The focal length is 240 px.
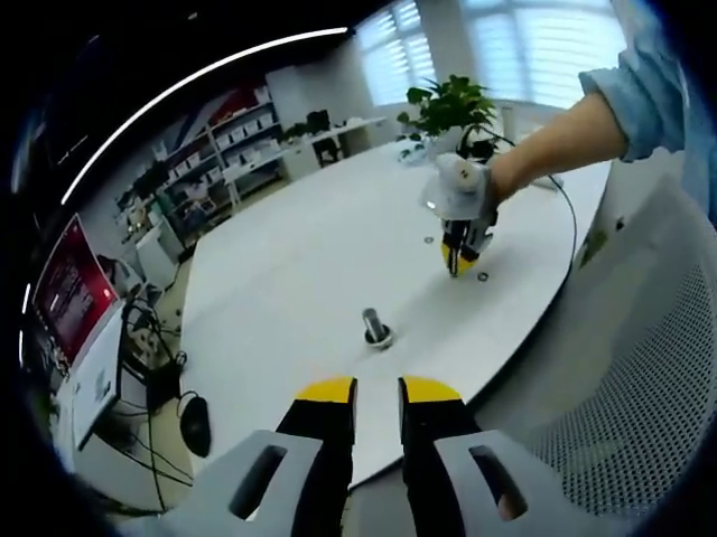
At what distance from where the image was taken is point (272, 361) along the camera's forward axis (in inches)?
13.71

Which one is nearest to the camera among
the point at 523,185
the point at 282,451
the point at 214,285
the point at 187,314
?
the point at 282,451

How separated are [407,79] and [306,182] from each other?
127.74 inches

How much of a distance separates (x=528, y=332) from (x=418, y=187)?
0.564 metres

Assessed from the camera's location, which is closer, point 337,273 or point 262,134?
point 337,273

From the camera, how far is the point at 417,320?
0.348 metres

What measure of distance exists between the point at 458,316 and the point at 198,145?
6.132m

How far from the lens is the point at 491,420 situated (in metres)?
0.213

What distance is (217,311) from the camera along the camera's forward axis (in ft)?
1.594

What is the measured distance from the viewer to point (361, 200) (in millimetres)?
722

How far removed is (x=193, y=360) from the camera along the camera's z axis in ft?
1.251

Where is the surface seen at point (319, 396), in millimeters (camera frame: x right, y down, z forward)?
(-23, 52, 88)

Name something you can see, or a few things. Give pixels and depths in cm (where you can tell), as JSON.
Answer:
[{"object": "round white table", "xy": [303, 279], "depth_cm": 49.3}, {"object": "potted plant", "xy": [448, 106], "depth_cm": 75.5}, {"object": "red screen", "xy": [73, 291]}]

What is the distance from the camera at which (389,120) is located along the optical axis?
11.599 feet

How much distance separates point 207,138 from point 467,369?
615.1cm

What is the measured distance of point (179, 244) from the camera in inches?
120.44

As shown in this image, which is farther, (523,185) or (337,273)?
(337,273)

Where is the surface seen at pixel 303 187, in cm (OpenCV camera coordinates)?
(-32.7, -39.8, 101.4)
